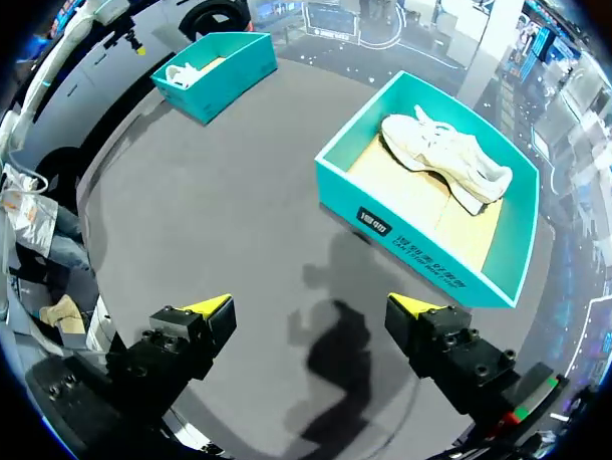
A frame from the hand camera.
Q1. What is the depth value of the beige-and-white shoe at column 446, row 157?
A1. 29.6 cm

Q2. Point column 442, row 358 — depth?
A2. 5.4 cm

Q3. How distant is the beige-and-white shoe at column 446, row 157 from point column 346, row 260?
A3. 25.9 cm

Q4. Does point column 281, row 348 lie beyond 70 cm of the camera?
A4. no

